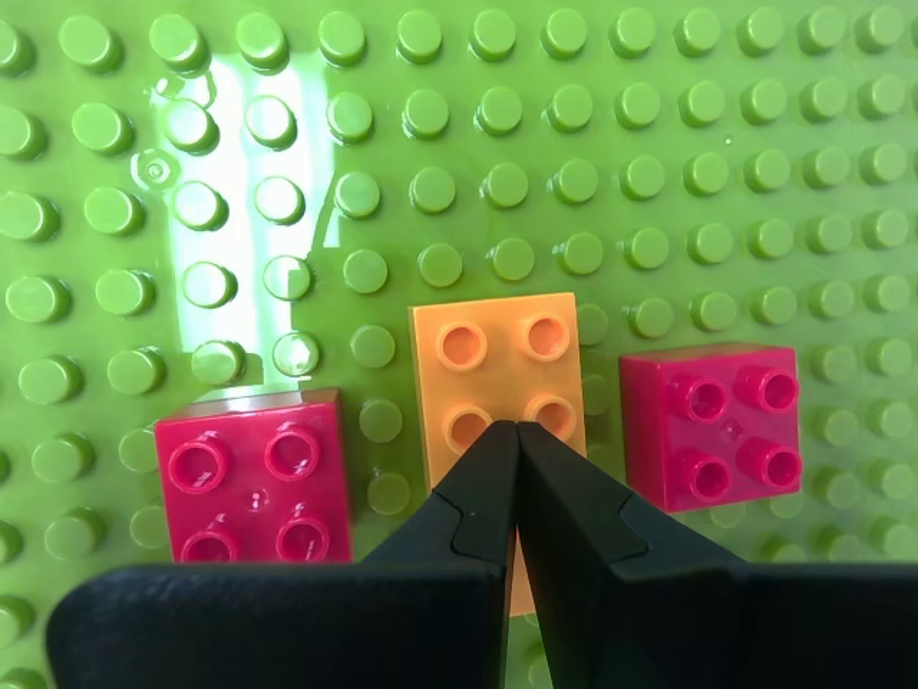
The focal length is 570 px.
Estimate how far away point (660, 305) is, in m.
0.122
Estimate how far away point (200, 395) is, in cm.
11.1
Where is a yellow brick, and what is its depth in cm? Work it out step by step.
Location: (495, 358)
Edges: (419, 396), (579, 381)
Span in pixels = sqrt((579 - 419)^2 + (396 - 381)^2) = 161 px
Physical span: about 3.1 cm
Distance = focal length * physical span / span in pixels = 570 * 3.1 / 161 = 11.0 cm
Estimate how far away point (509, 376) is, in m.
0.108
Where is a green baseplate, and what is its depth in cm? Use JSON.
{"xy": [646, 142], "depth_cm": 11.9}
